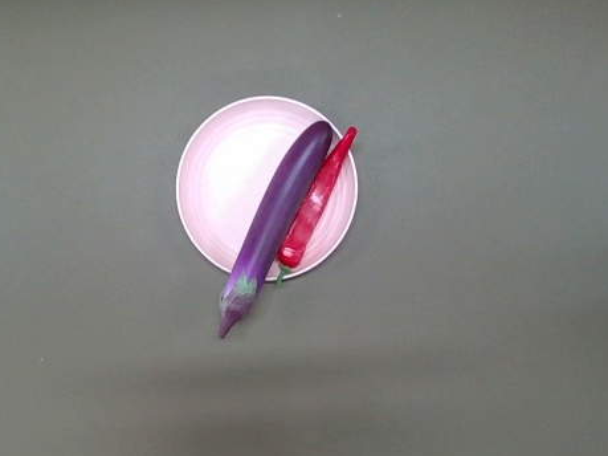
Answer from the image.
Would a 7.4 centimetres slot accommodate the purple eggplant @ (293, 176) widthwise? yes
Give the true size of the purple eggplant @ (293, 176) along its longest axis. 24.9 centimetres
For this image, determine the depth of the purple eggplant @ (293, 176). 51.9 centimetres
